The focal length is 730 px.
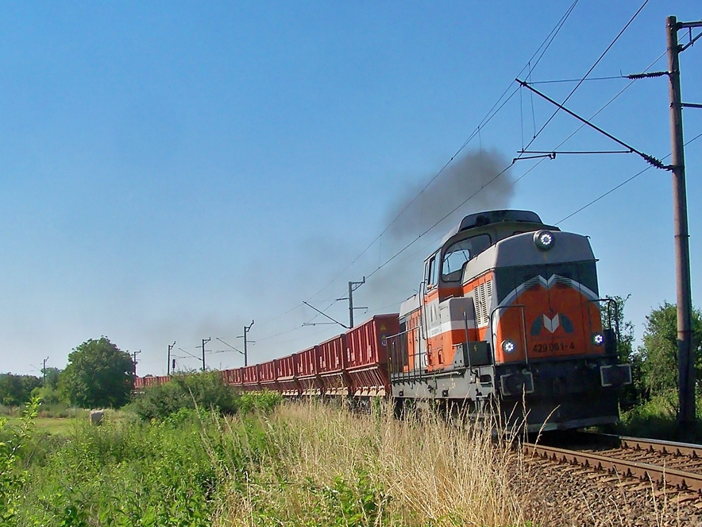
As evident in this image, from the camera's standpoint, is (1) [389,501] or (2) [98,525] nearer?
(1) [389,501]

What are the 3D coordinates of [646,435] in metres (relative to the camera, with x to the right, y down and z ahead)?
(5.07, 2.95, 12.49)

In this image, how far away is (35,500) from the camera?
9098 millimetres

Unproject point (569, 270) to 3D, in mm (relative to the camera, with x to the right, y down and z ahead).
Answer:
(3558, 117, 11841)

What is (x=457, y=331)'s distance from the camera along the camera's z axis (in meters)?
12.4

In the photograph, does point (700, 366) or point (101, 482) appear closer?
point (101, 482)

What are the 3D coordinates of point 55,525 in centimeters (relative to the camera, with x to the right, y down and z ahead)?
(-292, 258, 725)

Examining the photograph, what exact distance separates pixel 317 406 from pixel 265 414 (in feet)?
8.15

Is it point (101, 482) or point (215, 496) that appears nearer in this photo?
point (215, 496)

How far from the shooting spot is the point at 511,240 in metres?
11.7

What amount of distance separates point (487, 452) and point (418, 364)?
7.71 m

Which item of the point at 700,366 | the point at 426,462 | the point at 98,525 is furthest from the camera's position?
the point at 700,366

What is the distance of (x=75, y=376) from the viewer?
41.3m

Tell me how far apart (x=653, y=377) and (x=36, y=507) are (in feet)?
51.9

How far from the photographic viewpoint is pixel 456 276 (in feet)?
44.1

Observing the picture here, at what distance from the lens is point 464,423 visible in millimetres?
11661

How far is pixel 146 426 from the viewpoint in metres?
16.0

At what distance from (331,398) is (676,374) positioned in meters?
9.40

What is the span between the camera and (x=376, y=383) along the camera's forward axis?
18278 millimetres

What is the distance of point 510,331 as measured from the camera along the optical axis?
449 inches

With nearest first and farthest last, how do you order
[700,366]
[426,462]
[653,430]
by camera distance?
[426,462] < [653,430] < [700,366]

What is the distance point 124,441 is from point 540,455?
8.03 m

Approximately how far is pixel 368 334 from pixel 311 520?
1322 centimetres
